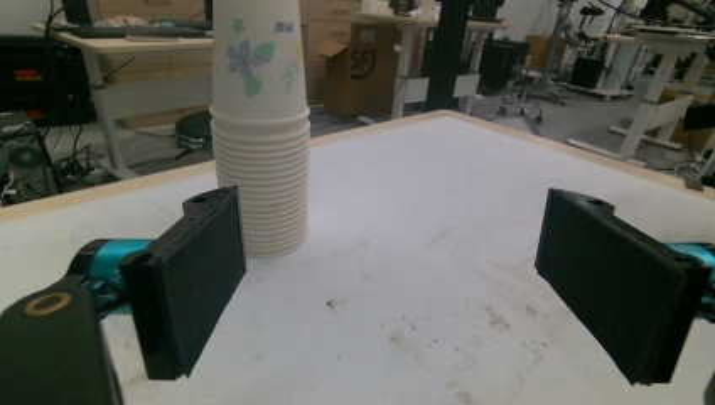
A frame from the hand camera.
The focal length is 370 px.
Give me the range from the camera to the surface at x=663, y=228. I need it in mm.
390 millimeters.
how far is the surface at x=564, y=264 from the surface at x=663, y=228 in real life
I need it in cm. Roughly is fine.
40 centimeters.
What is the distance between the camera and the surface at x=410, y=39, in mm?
2203 millimeters.
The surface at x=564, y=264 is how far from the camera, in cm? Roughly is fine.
9 centimeters.
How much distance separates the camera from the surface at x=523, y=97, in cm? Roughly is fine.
343 centimeters.
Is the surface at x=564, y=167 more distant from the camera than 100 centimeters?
No.
